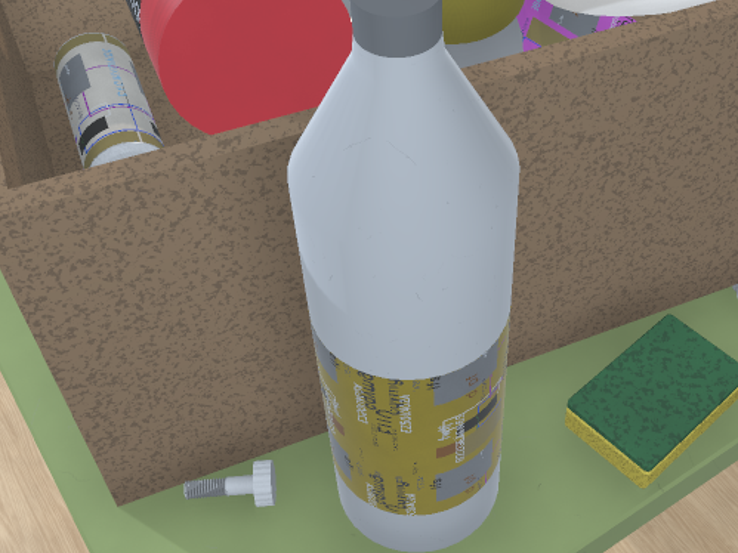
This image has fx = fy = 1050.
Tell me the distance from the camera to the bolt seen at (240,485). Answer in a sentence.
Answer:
The distance from the camera to the bolt seen at (240,485) is 22.0 in.
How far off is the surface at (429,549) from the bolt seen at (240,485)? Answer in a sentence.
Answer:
Taking depth into account, the bolt seen at (240,485) and the surface at (429,549) are 4.1 in apart.
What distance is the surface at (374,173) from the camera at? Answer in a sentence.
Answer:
From the viewpoint of this photo, the surface at (374,173) is 14.2 in away.
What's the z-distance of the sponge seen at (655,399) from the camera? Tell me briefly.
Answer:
The sponge seen at (655,399) sits 22.3 in from the camera.
